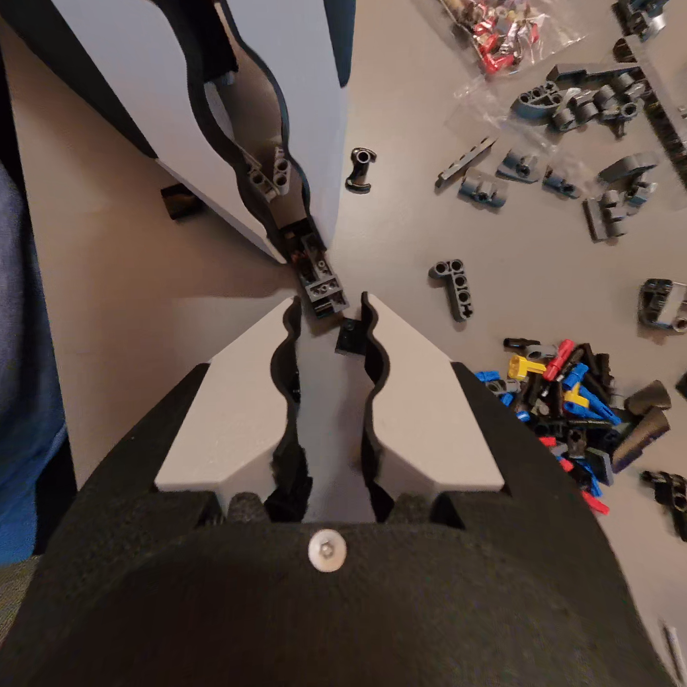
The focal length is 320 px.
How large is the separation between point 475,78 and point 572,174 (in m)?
0.076

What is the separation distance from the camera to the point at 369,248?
16.4 centimetres

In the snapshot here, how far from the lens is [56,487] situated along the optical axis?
22.4 cm

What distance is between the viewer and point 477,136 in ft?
0.576

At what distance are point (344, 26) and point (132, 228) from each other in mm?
130

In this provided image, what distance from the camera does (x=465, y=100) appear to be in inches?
6.97

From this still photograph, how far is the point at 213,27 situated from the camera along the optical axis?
5.12 inches

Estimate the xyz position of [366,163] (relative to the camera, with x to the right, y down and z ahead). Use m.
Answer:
(0.011, -0.091, 0.157)

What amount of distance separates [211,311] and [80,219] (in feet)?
0.263

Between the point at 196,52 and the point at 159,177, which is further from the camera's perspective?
the point at 159,177

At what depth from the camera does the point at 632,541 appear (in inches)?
6.39

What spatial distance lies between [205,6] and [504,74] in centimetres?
16.0

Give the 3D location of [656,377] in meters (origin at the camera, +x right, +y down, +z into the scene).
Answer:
(0.159, 0.016, 0.172)

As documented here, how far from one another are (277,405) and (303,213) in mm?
117

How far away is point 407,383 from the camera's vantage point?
0.088 meters

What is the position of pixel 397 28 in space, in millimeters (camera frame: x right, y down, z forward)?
(30, -182, 177)

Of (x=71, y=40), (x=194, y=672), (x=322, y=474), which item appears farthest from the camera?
(x=322, y=474)

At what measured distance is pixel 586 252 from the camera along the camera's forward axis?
0.175 m

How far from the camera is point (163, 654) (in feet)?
0.133

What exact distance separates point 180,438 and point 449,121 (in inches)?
7.95

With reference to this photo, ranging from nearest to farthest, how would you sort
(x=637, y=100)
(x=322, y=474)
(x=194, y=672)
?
(x=194, y=672), (x=322, y=474), (x=637, y=100)

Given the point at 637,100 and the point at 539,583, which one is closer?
the point at 539,583

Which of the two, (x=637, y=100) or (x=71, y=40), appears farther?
(x=637, y=100)
